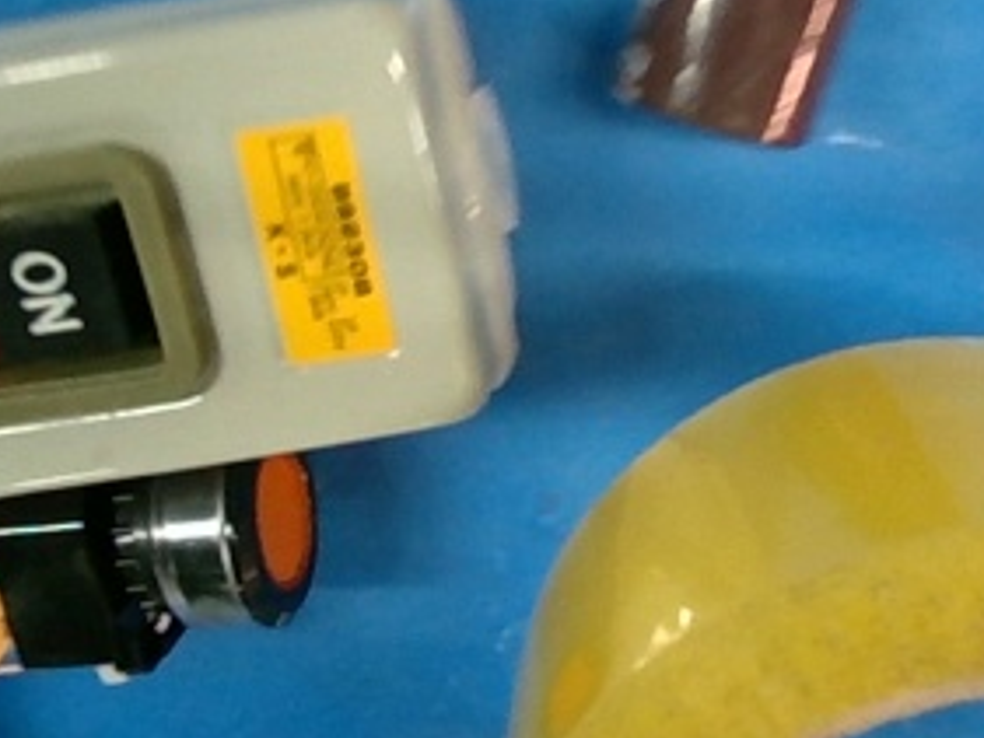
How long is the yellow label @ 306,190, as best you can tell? Approx. 1.2 in
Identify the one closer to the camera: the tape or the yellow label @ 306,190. The tape
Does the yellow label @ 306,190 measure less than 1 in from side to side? Yep
